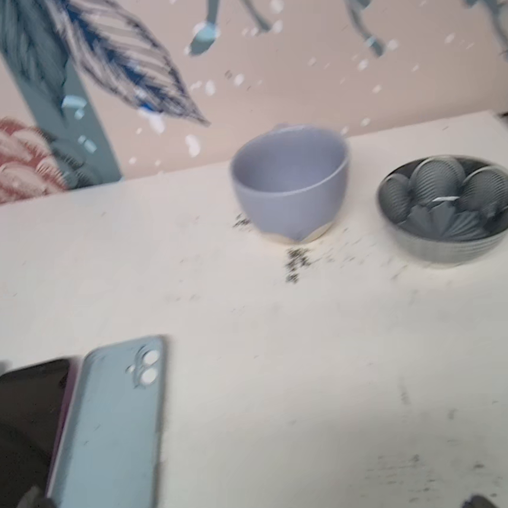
[request] Is the lilac cup down or up from the phone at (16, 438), going by the image?
[reply] up
[request] Imagine someone sliding the lilac cup over to the phone. Right or left, in the image?
[reply] left
[request] Would the lilac cup be too wide for fingers opened to 18 cm?
[reply] no
